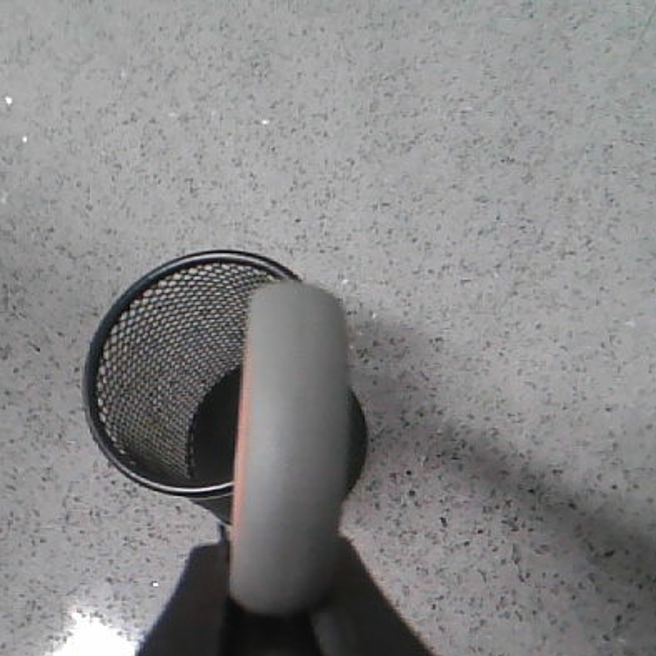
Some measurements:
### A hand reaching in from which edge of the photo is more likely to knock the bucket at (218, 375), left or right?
left

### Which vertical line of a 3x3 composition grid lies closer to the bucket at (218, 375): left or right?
left

